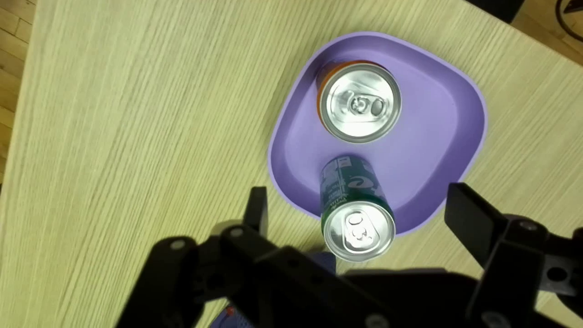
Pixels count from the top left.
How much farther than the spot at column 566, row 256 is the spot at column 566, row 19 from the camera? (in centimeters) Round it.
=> 81 centimeters
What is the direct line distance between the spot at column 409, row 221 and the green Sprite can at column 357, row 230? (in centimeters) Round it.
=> 12 centimeters
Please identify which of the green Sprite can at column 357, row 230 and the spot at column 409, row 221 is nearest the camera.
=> the green Sprite can at column 357, row 230
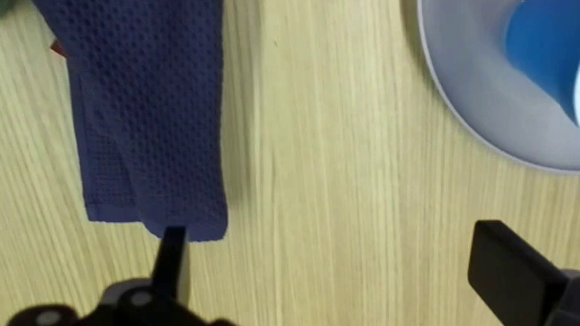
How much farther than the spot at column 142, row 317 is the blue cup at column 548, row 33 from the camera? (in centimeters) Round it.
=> 19 centimeters
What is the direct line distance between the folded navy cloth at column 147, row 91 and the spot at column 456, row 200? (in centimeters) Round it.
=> 24 centimeters
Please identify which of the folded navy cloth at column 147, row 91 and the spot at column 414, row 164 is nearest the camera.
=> the folded navy cloth at column 147, row 91
